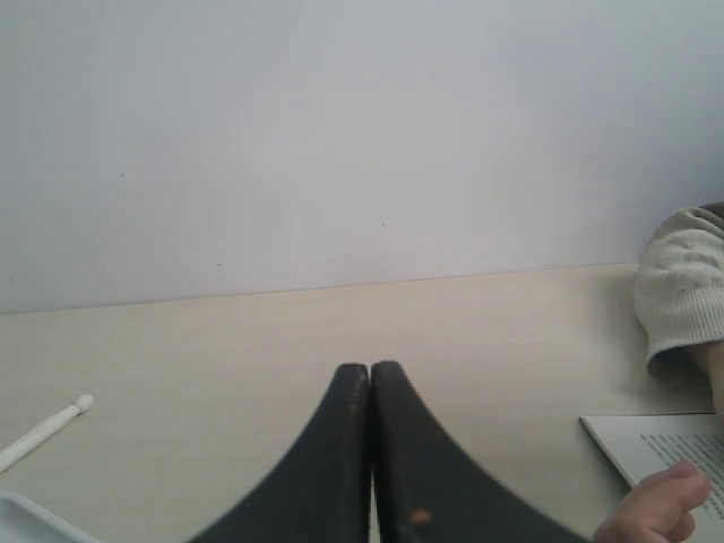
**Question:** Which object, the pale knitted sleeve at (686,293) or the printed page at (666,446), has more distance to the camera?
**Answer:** pale knitted sleeve

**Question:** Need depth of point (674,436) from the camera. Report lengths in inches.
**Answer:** 16.3

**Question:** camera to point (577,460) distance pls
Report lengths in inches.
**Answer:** 16.2

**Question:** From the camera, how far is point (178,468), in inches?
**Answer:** 16.7

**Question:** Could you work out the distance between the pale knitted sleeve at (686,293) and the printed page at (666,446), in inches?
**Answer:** 5.6

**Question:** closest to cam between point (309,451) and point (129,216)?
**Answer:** point (309,451)

